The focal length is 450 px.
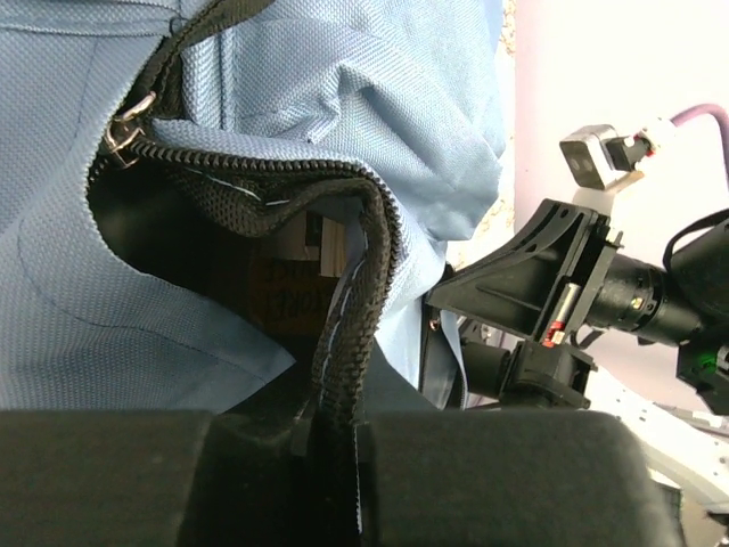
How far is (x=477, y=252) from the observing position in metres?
0.593

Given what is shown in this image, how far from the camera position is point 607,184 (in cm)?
31.4

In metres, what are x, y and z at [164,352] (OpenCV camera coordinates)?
(-0.054, 0.019, 0.117)

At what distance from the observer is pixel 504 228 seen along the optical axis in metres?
0.675

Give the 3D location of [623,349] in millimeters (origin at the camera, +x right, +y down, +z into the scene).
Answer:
(435, 120, 754)

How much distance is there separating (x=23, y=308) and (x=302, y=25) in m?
0.098

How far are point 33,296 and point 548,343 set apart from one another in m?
0.303

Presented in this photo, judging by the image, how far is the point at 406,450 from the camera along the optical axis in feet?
0.106

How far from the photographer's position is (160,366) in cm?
11.8

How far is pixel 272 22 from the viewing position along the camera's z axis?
0.120 meters

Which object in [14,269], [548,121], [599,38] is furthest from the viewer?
[548,121]

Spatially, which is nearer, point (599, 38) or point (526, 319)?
point (526, 319)

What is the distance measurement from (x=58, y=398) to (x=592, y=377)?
19.36 inches

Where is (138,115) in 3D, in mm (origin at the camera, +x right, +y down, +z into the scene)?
(-53, -37, 101)

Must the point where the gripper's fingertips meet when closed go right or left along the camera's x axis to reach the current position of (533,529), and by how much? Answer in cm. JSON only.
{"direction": "right", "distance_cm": 1.8}

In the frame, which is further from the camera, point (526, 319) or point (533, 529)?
point (526, 319)

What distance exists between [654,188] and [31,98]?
717 millimetres

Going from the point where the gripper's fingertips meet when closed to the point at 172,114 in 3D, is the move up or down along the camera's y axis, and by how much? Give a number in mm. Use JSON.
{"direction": "up", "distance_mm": 59}

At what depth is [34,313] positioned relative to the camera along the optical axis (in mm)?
93

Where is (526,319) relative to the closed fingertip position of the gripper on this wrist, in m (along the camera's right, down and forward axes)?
(0.124, 0.011, 0.179)

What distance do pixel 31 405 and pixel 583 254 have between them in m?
0.314

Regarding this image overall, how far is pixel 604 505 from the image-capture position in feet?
0.098

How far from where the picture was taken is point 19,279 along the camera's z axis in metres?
0.089

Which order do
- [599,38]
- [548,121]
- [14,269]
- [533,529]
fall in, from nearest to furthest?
1. [533,529]
2. [14,269]
3. [599,38]
4. [548,121]

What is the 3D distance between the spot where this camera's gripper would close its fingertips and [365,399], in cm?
6.5

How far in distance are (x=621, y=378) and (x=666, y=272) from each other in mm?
541

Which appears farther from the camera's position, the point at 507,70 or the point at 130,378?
the point at 507,70
